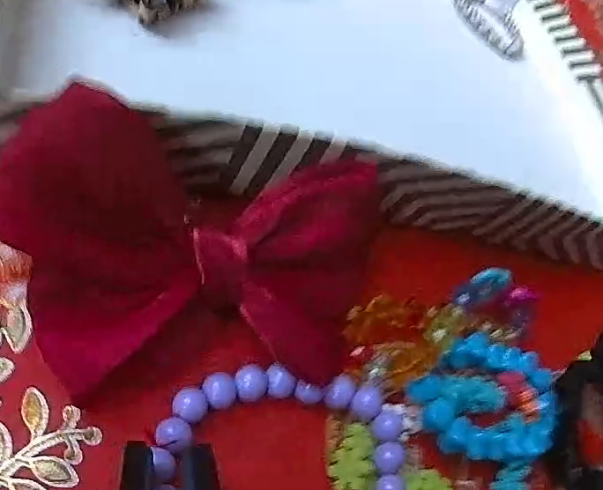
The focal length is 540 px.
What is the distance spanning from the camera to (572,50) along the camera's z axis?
0.323 metres

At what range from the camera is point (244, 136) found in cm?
14.5

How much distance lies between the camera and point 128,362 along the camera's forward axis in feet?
0.452

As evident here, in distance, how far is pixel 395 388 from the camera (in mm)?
157

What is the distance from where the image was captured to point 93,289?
12.7 cm

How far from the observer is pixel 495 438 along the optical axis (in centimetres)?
16.3

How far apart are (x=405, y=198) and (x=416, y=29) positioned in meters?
0.148

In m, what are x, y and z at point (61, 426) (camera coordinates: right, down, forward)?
(-0.060, 0.046, 0.123)

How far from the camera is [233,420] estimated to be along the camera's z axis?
5.63 inches

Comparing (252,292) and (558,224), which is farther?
(558,224)

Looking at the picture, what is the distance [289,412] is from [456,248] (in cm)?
9.9

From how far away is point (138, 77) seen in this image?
0.185 m

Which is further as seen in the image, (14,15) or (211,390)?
(14,15)

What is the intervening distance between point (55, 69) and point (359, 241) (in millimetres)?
120

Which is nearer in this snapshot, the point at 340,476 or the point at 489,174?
the point at 340,476

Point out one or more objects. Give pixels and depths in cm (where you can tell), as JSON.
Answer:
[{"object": "purple bead bracelet", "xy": [259, 384]}, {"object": "striped box", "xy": [480, 202], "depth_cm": 18.8}, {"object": "dark red bow", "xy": [171, 250], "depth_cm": 13.4}]

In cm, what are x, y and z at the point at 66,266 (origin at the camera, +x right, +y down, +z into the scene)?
(-5.7, 0.4, 12.4)

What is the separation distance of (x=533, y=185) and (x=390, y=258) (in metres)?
0.118
